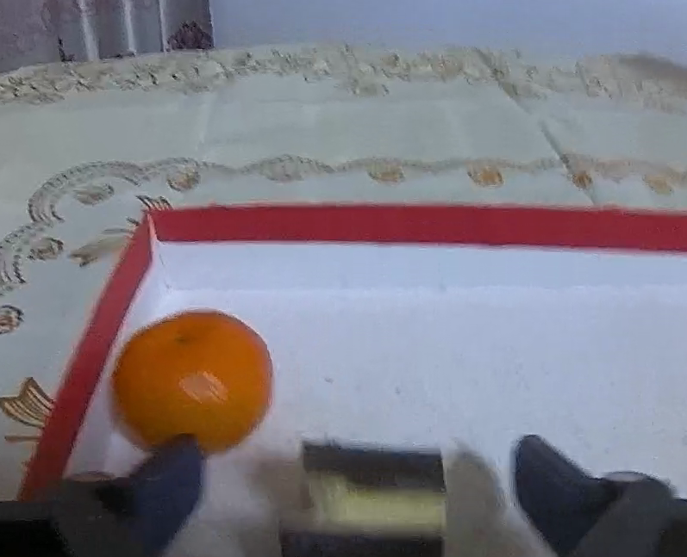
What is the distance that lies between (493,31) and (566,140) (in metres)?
0.723

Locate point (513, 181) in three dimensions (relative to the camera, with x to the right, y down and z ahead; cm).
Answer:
(8.7, -5.1, 32.2)

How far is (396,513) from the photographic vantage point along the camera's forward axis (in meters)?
0.125

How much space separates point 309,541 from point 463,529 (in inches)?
1.98

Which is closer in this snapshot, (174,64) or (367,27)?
(174,64)

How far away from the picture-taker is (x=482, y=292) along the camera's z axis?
0.237 m

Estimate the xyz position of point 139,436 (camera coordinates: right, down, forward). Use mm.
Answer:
(-56, 43, 166)

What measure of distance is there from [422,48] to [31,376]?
0.430m

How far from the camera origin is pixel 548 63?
1.681 feet

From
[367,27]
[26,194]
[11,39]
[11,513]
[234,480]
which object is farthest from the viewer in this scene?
[367,27]

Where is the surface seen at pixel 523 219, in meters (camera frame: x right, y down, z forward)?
(0.066, -0.022, 0.229)

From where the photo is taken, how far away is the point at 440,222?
230 millimetres

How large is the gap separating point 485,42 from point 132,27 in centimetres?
62.3

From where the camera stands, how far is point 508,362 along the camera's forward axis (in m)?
0.208

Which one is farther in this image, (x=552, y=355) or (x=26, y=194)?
(x=26, y=194)

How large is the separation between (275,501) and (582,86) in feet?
1.375

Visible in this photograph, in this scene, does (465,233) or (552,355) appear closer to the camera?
(552,355)

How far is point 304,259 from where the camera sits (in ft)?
0.765

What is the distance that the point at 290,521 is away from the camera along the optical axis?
0.426ft

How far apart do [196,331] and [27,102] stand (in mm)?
352

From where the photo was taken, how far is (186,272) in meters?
0.233

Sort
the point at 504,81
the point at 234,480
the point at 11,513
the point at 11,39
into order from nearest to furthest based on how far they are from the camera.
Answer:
1. the point at 11,513
2. the point at 234,480
3. the point at 504,81
4. the point at 11,39

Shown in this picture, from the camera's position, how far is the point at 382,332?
0.719ft
